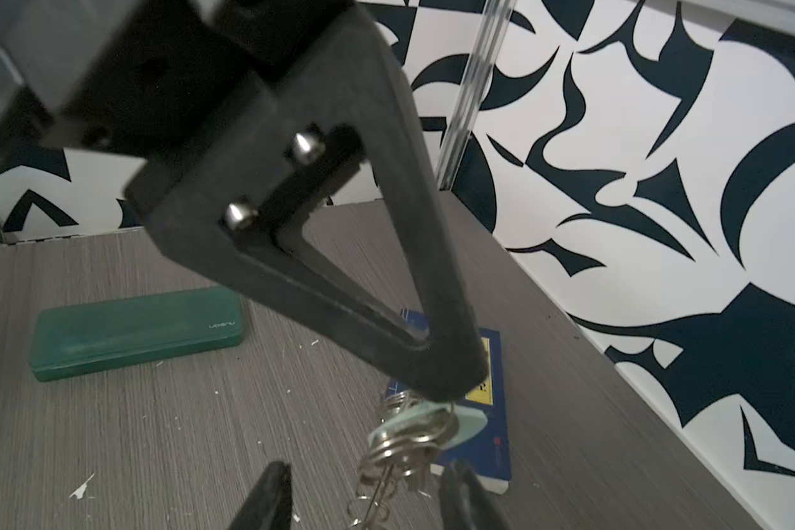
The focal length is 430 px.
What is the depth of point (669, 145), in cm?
51.9
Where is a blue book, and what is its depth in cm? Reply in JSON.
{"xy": [484, 450], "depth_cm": 42.4}
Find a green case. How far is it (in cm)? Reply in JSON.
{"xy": [125, 331], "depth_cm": 44.3}
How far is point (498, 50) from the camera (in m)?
0.733
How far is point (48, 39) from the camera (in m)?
0.065
